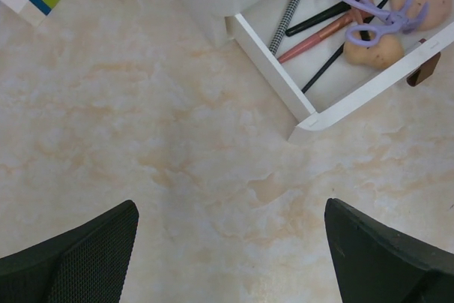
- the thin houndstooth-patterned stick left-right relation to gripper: right
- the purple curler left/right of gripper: right
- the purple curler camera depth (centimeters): 30
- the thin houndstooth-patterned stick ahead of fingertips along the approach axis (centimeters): 27
